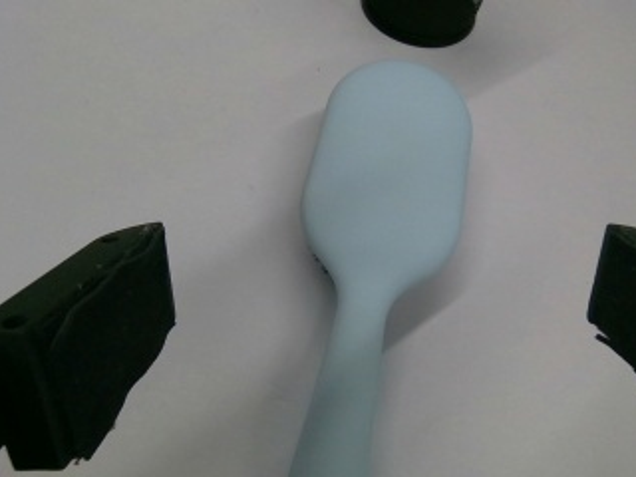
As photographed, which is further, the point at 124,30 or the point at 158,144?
the point at 124,30

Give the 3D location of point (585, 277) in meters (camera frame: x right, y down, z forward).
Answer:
(0.141, 0.020, 0.216)

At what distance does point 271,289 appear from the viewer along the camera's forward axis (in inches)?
7.97

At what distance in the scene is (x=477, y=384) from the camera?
0.616 ft

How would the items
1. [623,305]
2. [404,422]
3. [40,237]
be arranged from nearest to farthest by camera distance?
[623,305] < [404,422] < [40,237]

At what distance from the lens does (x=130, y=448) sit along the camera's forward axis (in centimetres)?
17.0

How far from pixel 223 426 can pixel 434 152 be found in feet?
0.485

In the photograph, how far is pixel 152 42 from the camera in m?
0.269

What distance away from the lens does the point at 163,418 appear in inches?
6.89

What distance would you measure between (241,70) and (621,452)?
0.279m

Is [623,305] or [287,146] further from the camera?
[287,146]

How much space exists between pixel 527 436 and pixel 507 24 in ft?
0.914

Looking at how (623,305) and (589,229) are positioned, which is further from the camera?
(589,229)

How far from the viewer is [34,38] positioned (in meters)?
0.263

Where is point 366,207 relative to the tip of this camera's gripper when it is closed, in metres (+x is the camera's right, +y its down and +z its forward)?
(0.001, -0.015, 0.070)

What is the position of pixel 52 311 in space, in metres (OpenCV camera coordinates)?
(-0.037, 0.010, 0.063)

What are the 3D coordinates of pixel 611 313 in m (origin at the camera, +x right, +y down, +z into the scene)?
(0.059, 0.015, 0.082)

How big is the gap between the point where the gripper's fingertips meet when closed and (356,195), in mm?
74

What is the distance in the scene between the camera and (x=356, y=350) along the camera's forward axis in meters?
0.161

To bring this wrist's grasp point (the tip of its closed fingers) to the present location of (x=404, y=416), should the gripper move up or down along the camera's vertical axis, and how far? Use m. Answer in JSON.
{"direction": "down", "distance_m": 0.074}

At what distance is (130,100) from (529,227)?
9.11 inches

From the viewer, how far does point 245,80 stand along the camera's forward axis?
261 mm

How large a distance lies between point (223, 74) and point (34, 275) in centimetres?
14.7

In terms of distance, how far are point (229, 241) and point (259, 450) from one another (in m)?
0.093

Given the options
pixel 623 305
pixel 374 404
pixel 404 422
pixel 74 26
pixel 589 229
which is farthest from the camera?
pixel 74 26

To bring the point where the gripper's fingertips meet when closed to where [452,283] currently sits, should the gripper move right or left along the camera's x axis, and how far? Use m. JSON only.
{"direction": "right", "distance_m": 0.047}

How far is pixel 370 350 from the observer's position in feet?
0.532
